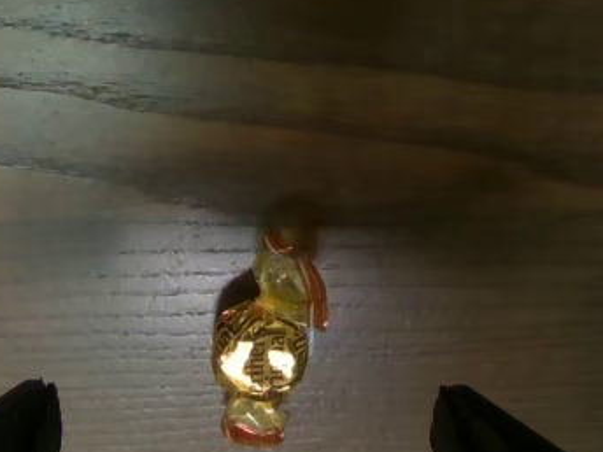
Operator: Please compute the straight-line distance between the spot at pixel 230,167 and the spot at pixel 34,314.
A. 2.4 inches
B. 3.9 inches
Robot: A. 2.4 inches
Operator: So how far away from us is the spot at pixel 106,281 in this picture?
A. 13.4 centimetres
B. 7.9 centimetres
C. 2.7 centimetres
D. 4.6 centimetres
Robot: A. 13.4 centimetres
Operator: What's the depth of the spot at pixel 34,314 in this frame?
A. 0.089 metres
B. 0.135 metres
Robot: B. 0.135 metres
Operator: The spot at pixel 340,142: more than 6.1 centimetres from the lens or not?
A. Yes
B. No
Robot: A. Yes
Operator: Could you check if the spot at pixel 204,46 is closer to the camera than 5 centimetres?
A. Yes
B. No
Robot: B. No
